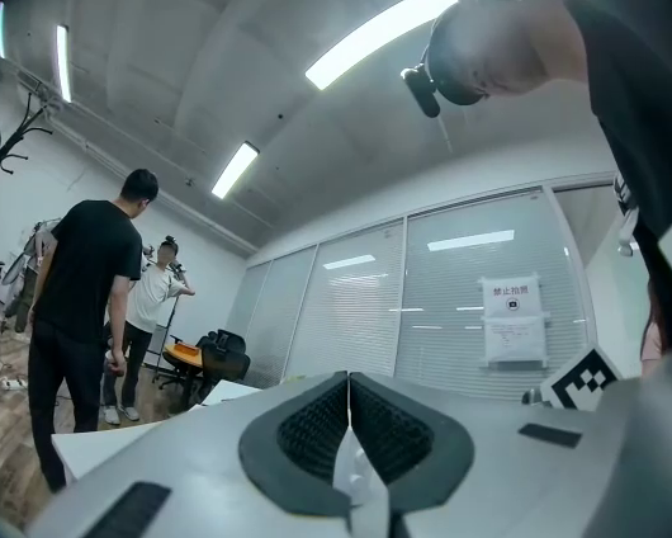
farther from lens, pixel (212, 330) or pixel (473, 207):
pixel (212, 330)
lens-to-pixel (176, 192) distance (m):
3.16
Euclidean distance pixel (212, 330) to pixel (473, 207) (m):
4.76
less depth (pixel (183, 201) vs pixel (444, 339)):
pixel (444, 339)
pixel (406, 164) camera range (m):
2.09
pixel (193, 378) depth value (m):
2.18
